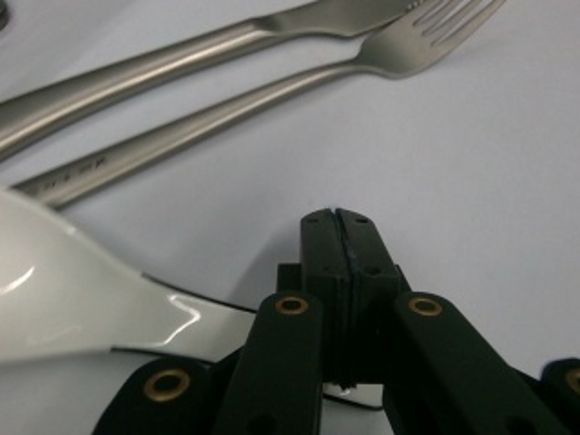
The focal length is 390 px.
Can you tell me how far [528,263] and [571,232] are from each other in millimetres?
19

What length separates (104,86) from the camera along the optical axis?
0.130m

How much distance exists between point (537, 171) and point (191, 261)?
0.114 meters

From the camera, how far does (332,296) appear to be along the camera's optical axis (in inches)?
2.92

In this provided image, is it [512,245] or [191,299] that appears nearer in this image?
[191,299]

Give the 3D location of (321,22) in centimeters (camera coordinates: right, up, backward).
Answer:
(1.2, 7.2, -14.5)

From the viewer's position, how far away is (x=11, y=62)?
0.137m

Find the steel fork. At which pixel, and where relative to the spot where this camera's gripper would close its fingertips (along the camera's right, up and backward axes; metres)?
(296, 86), offset (-0.011, 0.052, -0.023)

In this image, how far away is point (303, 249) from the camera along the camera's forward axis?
8.3cm

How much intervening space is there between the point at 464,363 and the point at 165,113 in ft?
0.376

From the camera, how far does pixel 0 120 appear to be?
4.80 inches

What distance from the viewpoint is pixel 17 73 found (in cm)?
13.6

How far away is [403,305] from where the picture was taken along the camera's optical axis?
0.068 metres

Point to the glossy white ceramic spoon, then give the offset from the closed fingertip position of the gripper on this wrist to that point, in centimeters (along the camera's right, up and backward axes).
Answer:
[13, 272], offset (-7.5, -0.6, 2.4)

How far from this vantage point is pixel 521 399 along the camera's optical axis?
0.048 meters

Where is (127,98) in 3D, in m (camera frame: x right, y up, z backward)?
(-0.054, 0.040, -0.132)

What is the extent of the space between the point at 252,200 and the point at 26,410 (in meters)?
0.077

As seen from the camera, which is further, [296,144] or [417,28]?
[417,28]

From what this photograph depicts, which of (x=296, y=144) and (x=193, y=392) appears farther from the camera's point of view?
(x=296, y=144)
